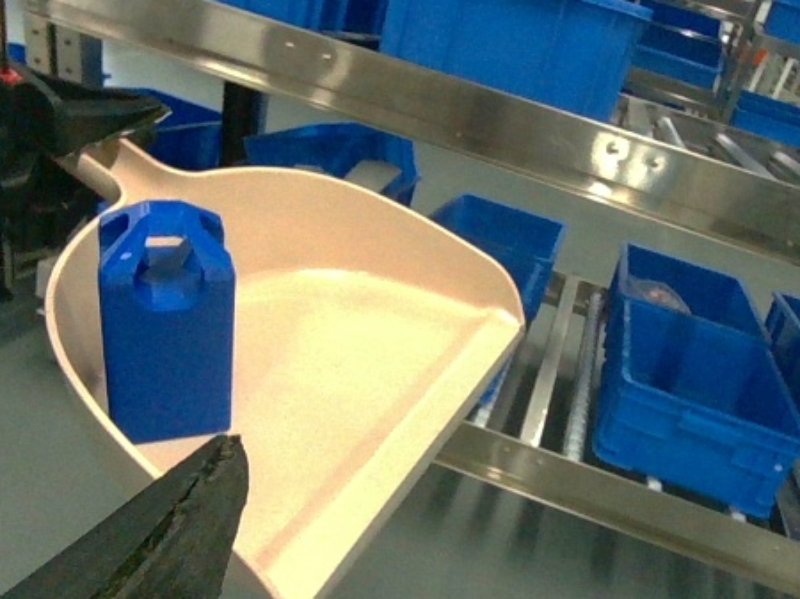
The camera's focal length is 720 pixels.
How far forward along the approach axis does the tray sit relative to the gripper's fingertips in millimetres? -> 212 mm
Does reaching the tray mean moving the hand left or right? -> Left
